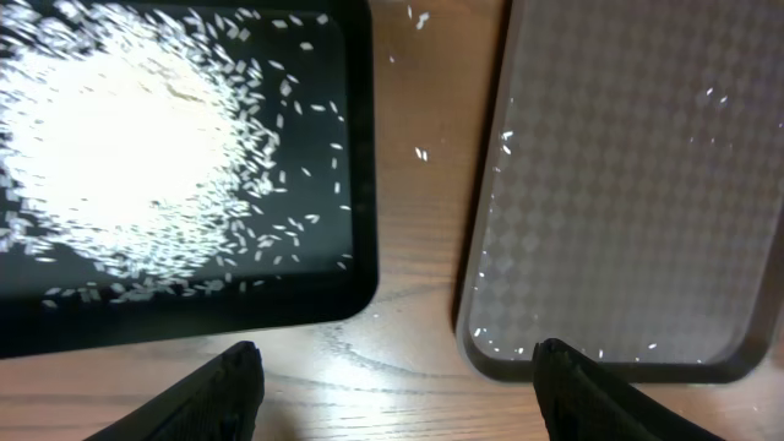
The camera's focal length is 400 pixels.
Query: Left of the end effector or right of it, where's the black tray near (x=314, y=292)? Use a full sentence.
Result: Horizontally, the black tray near (x=314, y=292) is offset from the gripper to the left.
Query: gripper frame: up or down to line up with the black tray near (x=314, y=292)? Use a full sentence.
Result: In the tool frame, pointing straight at the black tray near (x=314, y=292) requires the gripper to move down.
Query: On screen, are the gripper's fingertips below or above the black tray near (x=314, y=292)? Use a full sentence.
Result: The gripper's fingertips appear below the black tray near (x=314, y=292) in the photo.
